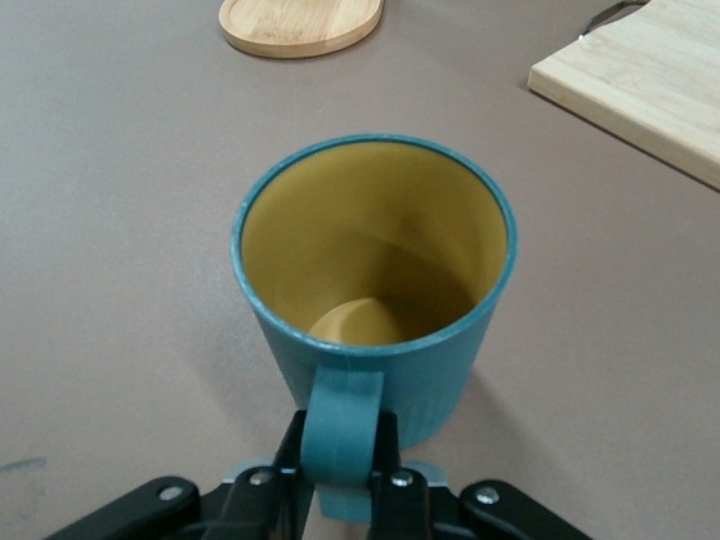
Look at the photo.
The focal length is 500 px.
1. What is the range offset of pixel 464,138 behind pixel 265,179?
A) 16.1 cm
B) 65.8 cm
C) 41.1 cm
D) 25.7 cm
A
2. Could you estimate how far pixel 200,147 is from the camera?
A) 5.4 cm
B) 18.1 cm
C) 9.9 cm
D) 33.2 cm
D
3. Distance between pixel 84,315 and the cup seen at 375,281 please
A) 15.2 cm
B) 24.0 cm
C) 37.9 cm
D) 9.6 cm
A
